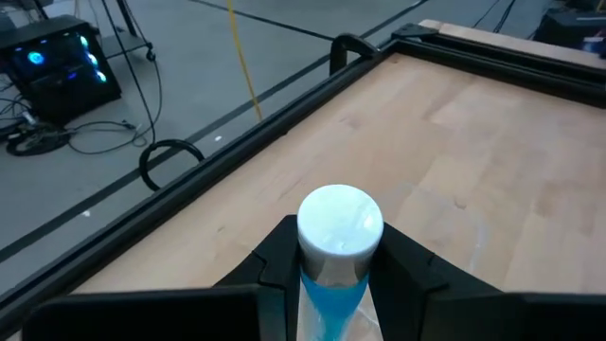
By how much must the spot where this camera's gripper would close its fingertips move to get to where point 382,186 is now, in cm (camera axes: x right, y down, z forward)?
(6.5, -0.7, 19.0)

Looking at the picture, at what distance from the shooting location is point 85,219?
4.408 ft

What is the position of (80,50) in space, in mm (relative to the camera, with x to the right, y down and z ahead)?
(-1366, -744, 1838)

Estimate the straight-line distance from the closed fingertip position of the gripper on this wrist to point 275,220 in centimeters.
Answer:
17.1

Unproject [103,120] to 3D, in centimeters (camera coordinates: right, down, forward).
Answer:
(-124.4, -32.5, 187.4)

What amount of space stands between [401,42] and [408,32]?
33 mm

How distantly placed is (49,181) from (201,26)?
1996 millimetres

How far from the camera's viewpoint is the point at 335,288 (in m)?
0.086

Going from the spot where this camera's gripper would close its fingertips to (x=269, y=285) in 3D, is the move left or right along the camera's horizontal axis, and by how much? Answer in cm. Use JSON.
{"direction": "left", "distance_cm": 1.7}

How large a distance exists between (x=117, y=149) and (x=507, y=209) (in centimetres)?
186.3

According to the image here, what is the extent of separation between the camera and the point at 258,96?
1.991 meters

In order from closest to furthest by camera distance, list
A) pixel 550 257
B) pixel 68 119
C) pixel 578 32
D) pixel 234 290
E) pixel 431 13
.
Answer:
pixel 234 290 → pixel 550 257 → pixel 68 119 → pixel 578 32 → pixel 431 13

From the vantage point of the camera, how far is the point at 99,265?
0.243 metres

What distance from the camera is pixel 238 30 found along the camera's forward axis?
279.4cm

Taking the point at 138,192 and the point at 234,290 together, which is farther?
the point at 138,192

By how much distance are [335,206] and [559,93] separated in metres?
0.464

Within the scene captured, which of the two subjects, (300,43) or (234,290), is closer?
(234,290)

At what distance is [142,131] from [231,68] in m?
0.829

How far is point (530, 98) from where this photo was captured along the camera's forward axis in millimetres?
401

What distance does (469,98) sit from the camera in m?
0.406

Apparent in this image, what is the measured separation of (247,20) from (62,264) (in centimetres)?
316.8

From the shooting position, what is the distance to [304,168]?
0.321m

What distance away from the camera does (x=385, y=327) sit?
8.3 cm

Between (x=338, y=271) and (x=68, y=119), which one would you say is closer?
(x=338, y=271)

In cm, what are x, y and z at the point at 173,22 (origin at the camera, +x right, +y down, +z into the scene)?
(-130.3, -149.6, 301.0)

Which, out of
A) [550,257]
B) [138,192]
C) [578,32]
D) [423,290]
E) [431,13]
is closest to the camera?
[423,290]

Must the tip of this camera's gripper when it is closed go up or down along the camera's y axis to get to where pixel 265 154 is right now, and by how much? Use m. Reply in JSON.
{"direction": "up", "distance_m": 0.040}
